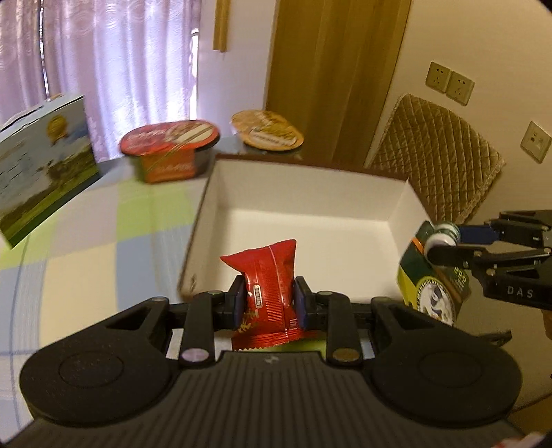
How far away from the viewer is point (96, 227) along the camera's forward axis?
38.6 centimetres

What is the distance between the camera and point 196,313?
8.5 cm

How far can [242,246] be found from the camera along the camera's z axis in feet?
1.319

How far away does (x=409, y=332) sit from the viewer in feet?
0.213

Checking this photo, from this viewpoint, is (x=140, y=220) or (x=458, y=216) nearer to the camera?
(x=140, y=220)

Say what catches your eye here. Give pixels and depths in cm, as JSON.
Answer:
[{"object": "box", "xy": [402, 203], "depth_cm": 42.6}, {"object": "red packet", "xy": [267, 275], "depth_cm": 14.6}]

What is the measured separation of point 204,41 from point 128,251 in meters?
1.079

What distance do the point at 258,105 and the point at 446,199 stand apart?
0.618 m

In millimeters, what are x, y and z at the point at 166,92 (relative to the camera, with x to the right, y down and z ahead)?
(-545, -660, 1150)

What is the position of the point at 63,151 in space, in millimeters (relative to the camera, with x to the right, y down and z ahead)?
(-398, -130, 360)

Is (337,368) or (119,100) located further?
(119,100)

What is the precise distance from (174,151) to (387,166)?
2.314 feet

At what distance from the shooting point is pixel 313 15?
0.495m

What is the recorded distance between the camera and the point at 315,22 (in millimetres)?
513

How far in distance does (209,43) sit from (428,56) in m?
0.875

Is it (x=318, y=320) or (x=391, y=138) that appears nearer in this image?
(x=318, y=320)

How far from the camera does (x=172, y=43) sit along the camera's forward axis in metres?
0.978

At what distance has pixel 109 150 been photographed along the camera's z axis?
122.4 centimetres
